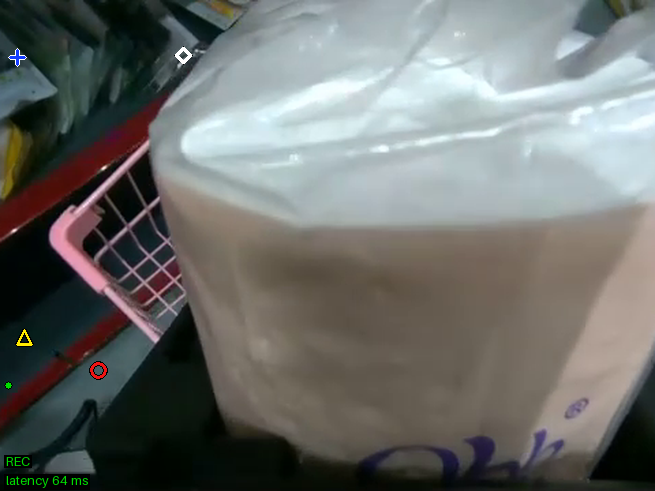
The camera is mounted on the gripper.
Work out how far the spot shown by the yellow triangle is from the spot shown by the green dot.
~98mm.
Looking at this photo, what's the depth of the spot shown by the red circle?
~1054mm.
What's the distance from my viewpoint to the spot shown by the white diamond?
~725mm.
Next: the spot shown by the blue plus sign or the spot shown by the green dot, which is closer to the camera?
The spot shown by the blue plus sign.
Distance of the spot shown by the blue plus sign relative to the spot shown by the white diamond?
~215mm.
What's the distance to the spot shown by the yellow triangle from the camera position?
~997mm.
